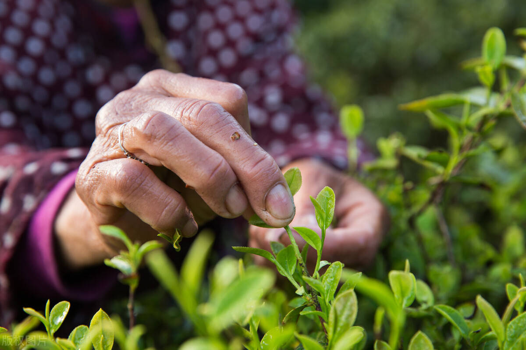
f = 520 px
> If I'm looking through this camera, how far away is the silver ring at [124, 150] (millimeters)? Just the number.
236
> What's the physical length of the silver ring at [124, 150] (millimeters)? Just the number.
21
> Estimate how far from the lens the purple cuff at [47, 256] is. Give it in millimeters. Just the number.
322
